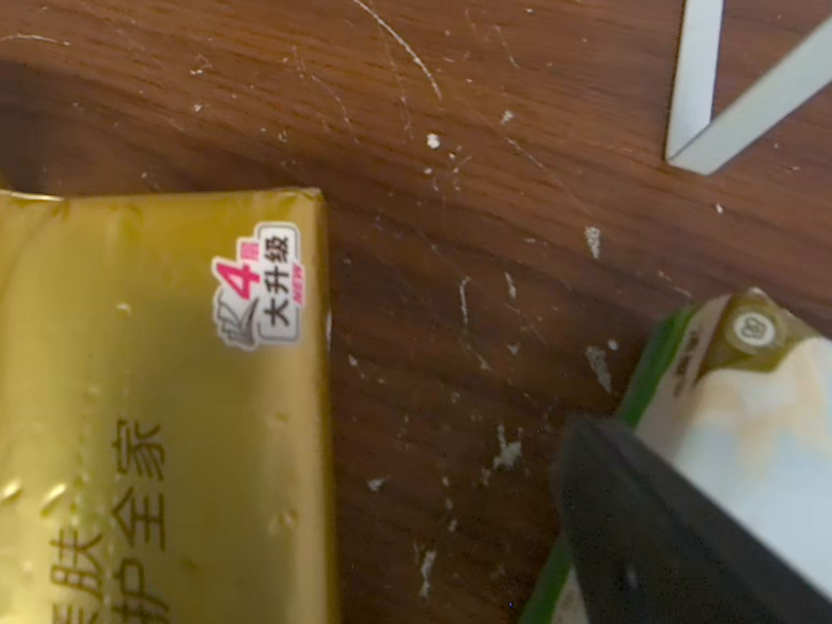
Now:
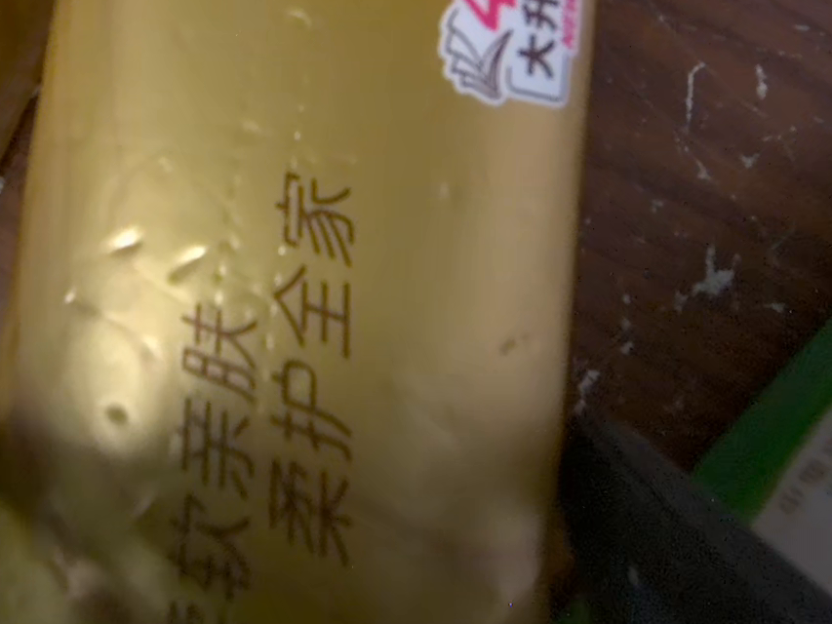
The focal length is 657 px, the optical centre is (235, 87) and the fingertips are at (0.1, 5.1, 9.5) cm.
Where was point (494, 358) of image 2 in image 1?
[267, 530]
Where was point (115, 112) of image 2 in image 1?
[3, 394]
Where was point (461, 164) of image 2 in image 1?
[233, 394]
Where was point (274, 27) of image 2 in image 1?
[107, 318]
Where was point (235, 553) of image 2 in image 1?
out of view
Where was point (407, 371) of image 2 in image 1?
[205, 552]
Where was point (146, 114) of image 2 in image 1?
[24, 392]
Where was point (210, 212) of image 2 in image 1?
[68, 457]
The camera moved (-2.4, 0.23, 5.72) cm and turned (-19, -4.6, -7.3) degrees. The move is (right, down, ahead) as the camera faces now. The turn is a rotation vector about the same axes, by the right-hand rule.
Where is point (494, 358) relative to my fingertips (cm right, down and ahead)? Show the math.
In image 1: (267, 530)
Lens distortion: small
With the camera's turn undone = (267, 530) rotated by (19, 4.6, 7.3) degrees = (276, 268)
Shift in x = 276 − 494 = -218 px
Pixels from centre = 276 − 235 = 41 px
Depth = (focal length × move right − pixels from centre × move ahead) / shift = (657 × (-2.4) − 41 × 5.72) / (-218) = (-1576.8 − 234.52) / (-218) = -1811.32 / (-218) = 8.3 cm
Right of the camera ≈ 3.3 cm
Down from the camera ≈ 3.2 cm
Offset = (right, down, depth) − fingertips = (3.3, 3.2, 8.3) − (0.1, 5.1, 9.5) = (3.2, -1.9, -1.2) cm
Would the fingertips close on that exact spot? no
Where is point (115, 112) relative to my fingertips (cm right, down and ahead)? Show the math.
In image 1: (3, 394)
Lens distortion: small
With the camera's turn undone = (3, 394) rotated by (19, 4.6, 7.3) degrees = (57, 128)
Shift in x = 57 − 115 = -58 px
Pixels from centre = 57 − 235 = -178 px
Depth = (focal length × move right − pixels from centre × move ahead) / shift = (657 × (-2.4) − (-178) × 5.72) / (-58) = (-1576.8 − (-1018.16)) / (-58) = -558.64 / (-58) = 9.6 cm
Right of the camera = (x − centre x) × depth / focal length = (115 − 235) × 9.6 / 657 = -1.8 cm
Down from the camera = (y − centre y) × depth / focal length = (112 − 87) × 9.6 / 657 = 0.4 cm
Offset = (right, down, depth) − fingertips = (-1.8, 0.4, 9.6) − (0.1, 5.1, 9.5) = (-1.9, -4.7, 0.1) cm
Would the fingertips close on that exact spot? no
